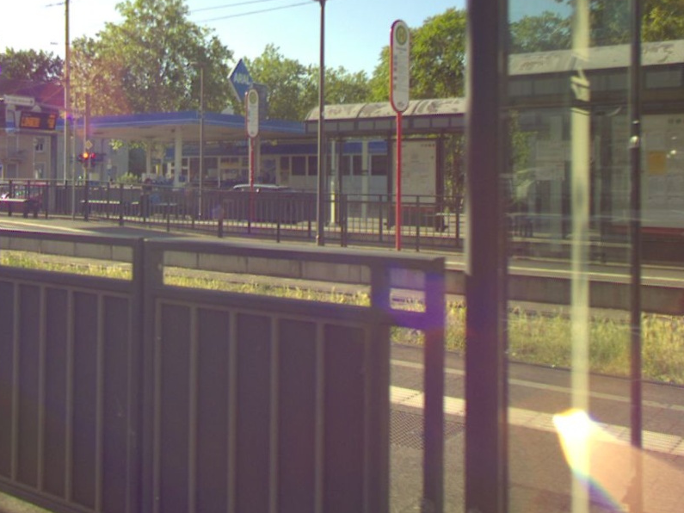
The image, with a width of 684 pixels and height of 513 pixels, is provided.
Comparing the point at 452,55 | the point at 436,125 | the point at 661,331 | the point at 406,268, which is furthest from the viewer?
the point at 452,55

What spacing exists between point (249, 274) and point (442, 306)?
12.1ft

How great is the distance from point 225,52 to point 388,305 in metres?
65.1

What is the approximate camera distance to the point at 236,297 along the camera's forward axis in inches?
459

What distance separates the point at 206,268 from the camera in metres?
14.1

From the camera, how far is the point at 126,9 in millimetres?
71016

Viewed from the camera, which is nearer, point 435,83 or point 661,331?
point 661,331

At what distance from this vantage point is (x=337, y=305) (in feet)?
37.4

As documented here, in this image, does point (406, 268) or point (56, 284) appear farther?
point (406, 268)

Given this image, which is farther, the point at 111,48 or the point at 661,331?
the point at 111,48

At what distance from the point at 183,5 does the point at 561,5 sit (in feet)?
127

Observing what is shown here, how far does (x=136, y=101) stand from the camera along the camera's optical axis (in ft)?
218

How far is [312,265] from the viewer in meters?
13.1

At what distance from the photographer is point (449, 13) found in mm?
42461

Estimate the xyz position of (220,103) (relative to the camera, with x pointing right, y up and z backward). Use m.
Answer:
(-10.64, 13.05, -74.89)

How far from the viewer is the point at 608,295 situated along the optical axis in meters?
11.3

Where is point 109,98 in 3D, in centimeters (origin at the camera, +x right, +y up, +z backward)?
(-1811, 1198, -6502)

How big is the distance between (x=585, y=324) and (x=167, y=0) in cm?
6421

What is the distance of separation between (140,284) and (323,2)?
21.8 ft

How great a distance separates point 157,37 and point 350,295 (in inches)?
2421

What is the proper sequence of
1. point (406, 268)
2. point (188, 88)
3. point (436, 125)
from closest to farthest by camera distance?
point (406, 268) → point (436, 125) → point (188, 88)

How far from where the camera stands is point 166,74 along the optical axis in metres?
67.2

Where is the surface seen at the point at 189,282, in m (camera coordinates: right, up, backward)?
(-2.24, -0.39, -12.61)
